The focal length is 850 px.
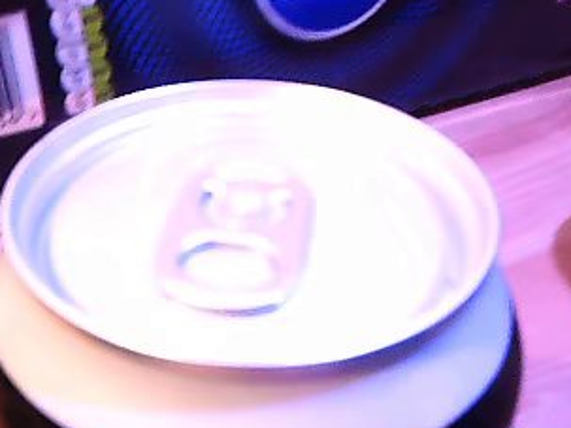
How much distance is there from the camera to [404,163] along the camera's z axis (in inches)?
4.06

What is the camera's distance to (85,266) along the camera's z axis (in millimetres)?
88

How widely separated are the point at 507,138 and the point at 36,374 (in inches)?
10.66

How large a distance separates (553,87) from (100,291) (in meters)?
0.307

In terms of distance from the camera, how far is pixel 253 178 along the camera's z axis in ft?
0.327

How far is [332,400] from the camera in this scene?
0.078 m

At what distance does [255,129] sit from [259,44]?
0.175 meters

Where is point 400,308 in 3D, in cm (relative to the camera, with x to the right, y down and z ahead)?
(1.1, 0.9, 8.5)

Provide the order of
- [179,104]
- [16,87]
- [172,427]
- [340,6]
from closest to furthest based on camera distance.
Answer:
[172,427] < [179,104] < [16,87] < [340,6]

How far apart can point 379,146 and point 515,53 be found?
0.253 m

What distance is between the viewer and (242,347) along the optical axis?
8.0cm

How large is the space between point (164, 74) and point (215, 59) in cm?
1.8

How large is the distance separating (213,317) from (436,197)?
3.1 cm

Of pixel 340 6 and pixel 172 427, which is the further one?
pixel 340 6

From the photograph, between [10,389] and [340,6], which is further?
[340,6]

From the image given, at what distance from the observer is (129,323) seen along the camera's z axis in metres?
0.081

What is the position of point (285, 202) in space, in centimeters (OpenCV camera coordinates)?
(0.0, -0.1, 9.6)

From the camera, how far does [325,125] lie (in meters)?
0.109

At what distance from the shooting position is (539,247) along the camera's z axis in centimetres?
27.6

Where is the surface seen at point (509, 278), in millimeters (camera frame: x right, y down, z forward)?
(67, 19, 264)

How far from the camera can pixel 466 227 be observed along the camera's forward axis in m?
0.093

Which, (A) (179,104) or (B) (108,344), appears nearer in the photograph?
(B) (108,344)

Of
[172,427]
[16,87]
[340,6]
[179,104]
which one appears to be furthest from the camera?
[340,6]
